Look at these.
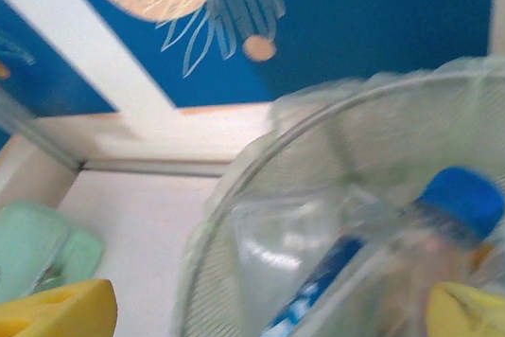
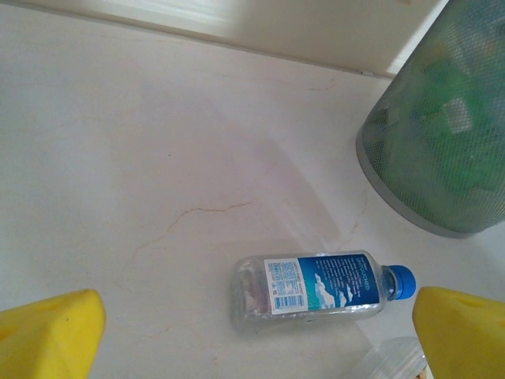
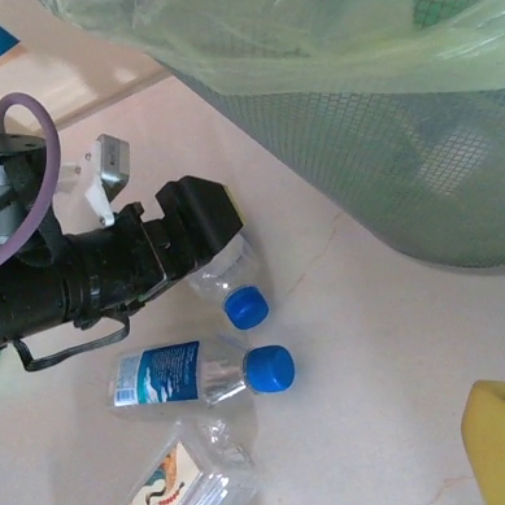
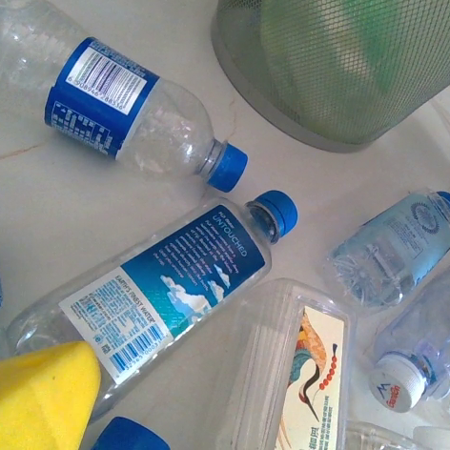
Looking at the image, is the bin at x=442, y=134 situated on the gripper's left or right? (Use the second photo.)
Right
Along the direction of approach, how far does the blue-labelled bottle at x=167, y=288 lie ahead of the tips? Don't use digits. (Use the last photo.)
Sixty-eight millimetres
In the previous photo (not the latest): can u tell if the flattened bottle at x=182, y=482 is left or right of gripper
Left
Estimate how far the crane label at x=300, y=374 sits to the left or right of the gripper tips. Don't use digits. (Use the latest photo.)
Right: nine millimetres
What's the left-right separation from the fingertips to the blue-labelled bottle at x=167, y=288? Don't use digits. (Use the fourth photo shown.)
Left: fifty-one millimetres
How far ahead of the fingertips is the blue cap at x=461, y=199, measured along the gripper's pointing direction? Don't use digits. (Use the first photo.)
Fifty-five millimetres
